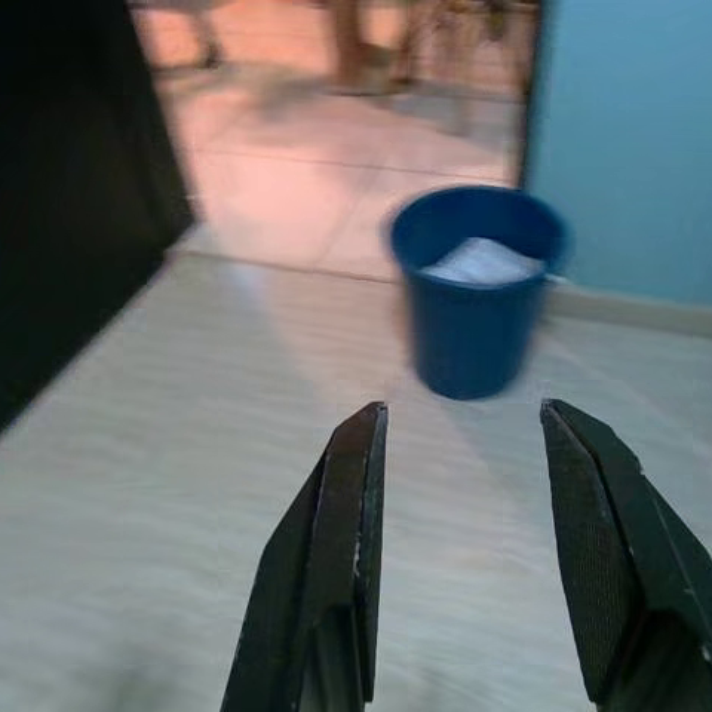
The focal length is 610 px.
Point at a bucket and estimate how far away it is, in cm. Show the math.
Pixel: (476, 295)
Endpoints: (410, 304), (547, 277)
Size in pixels = sqrt((547 - 410)**2 + (304 - 277)**2) = 140 px
Real size ~ 20.1 cm
Distance = focal length * real size / size in pixels = 610 * 20.1 / 140 = 87.6 cm
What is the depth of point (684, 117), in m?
0.90
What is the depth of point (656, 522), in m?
0.07
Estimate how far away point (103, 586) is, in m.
0.84
